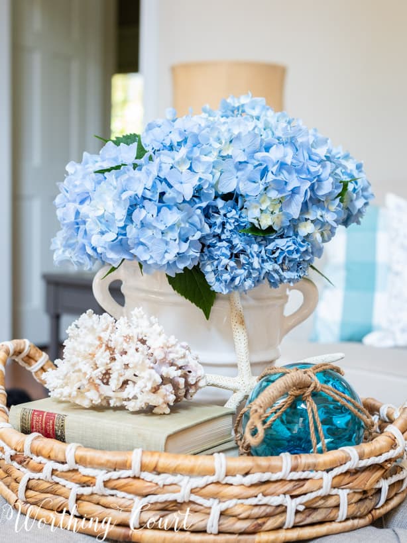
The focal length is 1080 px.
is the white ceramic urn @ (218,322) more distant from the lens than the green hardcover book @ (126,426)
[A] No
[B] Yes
[B]
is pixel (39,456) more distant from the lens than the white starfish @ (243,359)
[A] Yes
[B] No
[B]
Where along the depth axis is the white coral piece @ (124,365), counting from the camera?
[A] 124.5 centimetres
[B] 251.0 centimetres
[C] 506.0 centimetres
[A]
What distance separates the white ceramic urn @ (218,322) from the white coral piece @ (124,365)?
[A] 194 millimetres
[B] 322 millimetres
[A]
